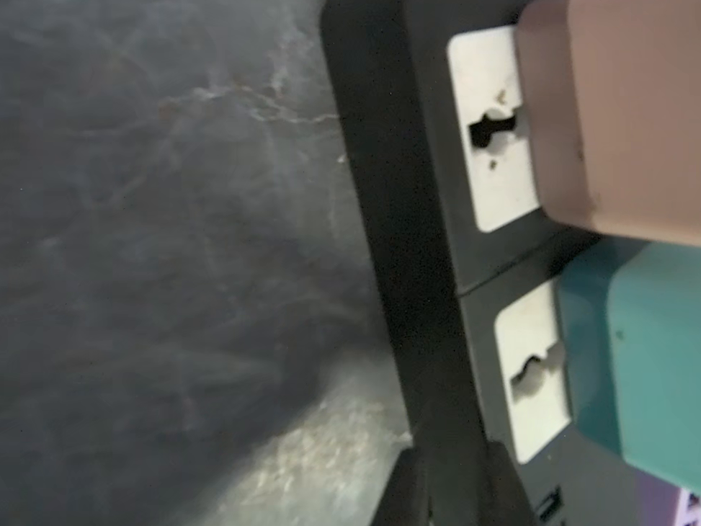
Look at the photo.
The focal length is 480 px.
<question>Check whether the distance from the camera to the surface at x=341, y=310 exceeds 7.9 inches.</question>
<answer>nope</answer>
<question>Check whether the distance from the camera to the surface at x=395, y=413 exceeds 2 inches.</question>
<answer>yep</answer>
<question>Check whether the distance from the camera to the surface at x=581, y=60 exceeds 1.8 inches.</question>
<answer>yep</answer>
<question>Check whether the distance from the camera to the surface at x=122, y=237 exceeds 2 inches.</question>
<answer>yep</answer>
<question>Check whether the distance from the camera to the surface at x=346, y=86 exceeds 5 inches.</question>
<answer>nope</answer>
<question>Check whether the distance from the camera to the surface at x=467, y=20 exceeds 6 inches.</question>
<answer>nope</answer>
